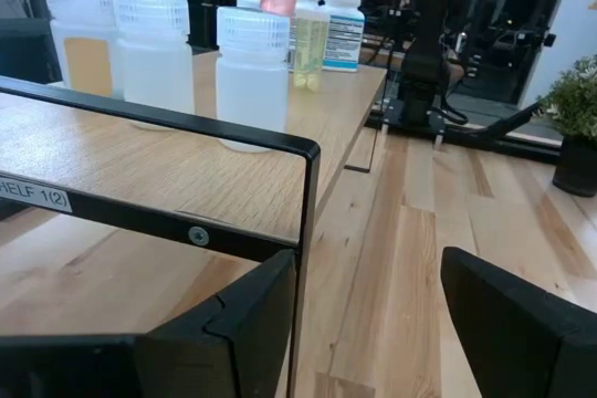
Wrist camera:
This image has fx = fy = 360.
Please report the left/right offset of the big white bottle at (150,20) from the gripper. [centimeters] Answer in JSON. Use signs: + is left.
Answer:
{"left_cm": 9.2}
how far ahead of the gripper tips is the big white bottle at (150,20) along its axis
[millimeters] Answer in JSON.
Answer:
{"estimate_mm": 79}
